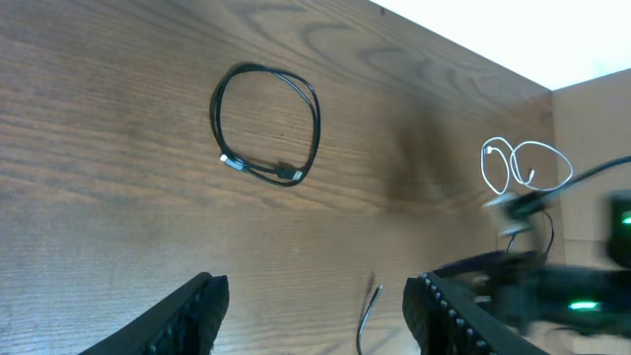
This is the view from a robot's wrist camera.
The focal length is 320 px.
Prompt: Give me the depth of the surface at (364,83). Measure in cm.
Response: It's roughly 50.7 centimetres from the lens.

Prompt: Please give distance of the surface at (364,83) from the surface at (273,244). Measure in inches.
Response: Somewhere around 11.3 inches.

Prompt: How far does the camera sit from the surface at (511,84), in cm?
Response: Somewhere near 76.8 centimetres.

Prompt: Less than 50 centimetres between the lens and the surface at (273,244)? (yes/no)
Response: yes

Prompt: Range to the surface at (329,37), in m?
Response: 0.479 metres or so.

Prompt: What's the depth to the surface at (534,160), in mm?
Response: I'd say 795 millimetres.

